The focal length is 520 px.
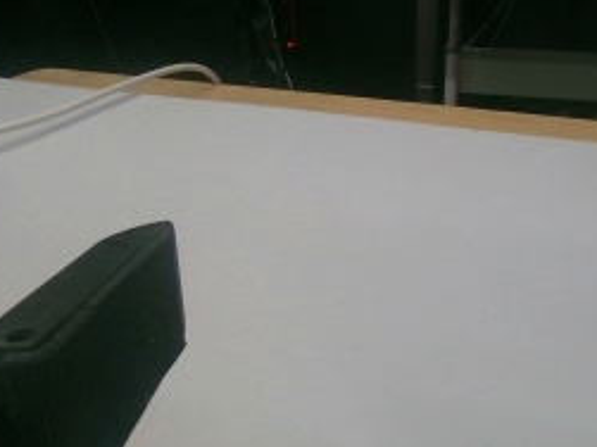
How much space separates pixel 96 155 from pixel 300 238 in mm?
210

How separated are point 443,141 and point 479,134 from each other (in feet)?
0.108

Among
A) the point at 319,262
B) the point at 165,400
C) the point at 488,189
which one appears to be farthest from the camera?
the point at 488,189

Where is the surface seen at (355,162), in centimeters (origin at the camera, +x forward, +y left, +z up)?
(37.1, -4.2, 4.4)

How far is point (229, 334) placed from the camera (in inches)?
9.32

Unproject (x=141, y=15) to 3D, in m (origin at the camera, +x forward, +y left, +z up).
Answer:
(1.667, 0.490, 0.658)

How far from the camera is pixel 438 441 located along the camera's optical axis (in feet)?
0.592

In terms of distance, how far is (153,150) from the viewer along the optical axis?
419 mm

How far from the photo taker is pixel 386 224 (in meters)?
0.300

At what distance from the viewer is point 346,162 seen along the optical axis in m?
0.372

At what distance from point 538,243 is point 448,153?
0.121 m

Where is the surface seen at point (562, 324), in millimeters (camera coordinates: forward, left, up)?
(219, -117, -45)

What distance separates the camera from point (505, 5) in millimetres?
2026

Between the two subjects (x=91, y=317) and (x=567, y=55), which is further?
(x=567, y=55)

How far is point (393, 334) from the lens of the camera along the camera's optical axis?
22.6cm

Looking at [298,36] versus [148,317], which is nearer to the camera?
[148,317]

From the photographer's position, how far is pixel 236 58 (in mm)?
1728

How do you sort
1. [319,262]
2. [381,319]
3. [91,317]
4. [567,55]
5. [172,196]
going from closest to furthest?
1. [91,317]
2. [381,319]
3. [319,262]
4. [172,196]
5. [567,55]

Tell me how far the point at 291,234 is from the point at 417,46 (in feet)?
6.083

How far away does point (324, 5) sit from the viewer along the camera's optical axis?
2.160 metres

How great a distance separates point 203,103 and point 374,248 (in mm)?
292

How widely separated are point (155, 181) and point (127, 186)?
1.9 centimetres
